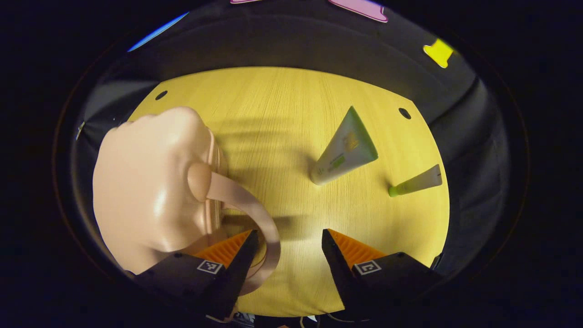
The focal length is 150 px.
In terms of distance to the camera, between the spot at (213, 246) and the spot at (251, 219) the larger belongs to the spot at (251, 219).
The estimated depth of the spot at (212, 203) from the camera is 128 millimeters.
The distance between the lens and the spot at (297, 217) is 203 millimeters.
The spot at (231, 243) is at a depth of 105 millimeters.
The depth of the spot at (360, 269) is 61 millimeters.
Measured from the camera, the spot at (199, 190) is 106 millimeters away.
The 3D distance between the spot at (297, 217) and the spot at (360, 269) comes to 147 millimeters.
